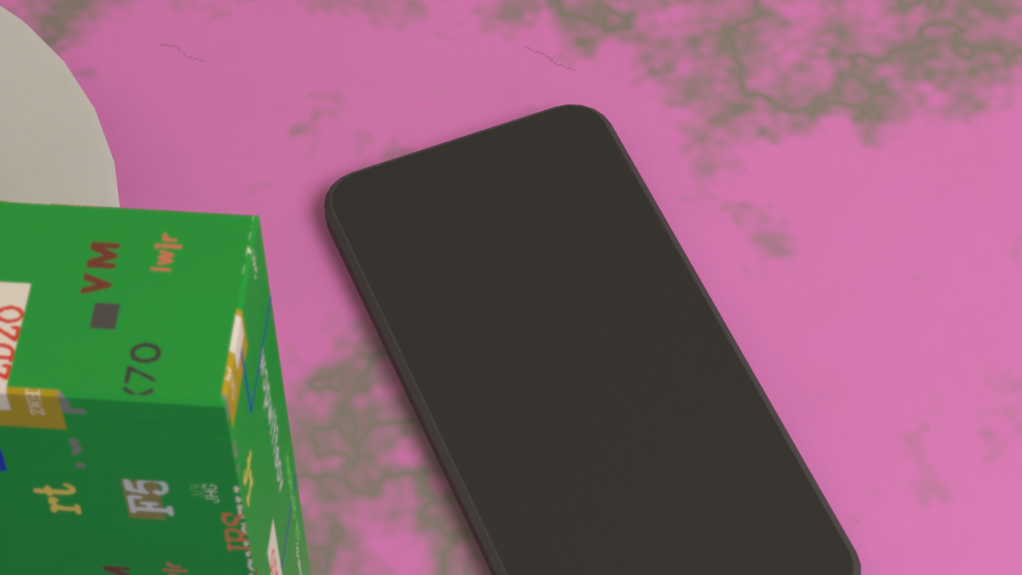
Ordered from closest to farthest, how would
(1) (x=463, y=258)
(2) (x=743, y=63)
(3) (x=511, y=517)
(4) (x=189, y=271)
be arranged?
(4) (x=189, y=271) → (3) (x=511, y=517) → (1) (x=463, y=258) → (2) (x=743, y=63)

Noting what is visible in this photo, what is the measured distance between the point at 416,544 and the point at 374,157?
11.5 centimetres

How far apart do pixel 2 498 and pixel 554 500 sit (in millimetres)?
177

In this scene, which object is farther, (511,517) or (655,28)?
(655,28)

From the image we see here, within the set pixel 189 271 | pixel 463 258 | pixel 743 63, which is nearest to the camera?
pixel 189 271

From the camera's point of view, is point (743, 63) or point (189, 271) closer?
point (189, 271)

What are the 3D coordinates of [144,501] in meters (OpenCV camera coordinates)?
(-0.062, 0.036, 0.452)

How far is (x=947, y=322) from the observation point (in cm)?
64.2

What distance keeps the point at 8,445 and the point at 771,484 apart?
0.712 feet

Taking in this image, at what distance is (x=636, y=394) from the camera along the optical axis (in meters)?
0.620

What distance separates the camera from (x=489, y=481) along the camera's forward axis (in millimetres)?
607

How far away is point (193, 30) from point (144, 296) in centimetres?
27.2

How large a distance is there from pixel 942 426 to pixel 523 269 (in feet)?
0.348

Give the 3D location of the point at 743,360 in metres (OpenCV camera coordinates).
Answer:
(0.054, 0.017, 0.626)

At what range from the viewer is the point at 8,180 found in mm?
657

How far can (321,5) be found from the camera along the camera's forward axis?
2.319 feet

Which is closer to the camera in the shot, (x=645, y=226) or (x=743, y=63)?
(x=645, y=226)

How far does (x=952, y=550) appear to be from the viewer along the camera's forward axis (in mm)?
603

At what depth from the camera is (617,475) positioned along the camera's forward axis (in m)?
0.607

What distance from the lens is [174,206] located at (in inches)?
26.24

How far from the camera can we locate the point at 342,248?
2.130 feet

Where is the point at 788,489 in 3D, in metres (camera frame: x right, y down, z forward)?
(0.063, 0.046, 0.604)
